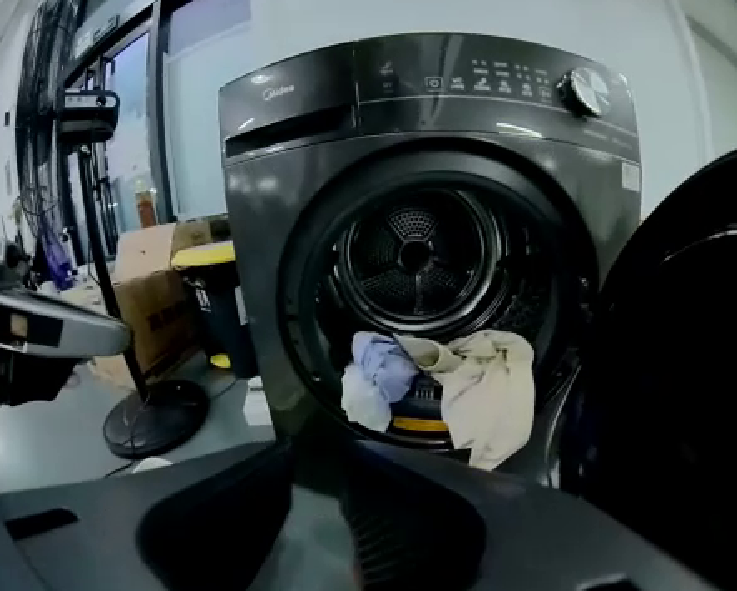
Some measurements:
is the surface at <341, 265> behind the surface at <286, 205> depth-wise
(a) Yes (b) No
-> a
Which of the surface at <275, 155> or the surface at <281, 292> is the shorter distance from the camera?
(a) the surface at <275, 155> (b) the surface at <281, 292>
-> a
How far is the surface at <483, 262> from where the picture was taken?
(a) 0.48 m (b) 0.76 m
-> b
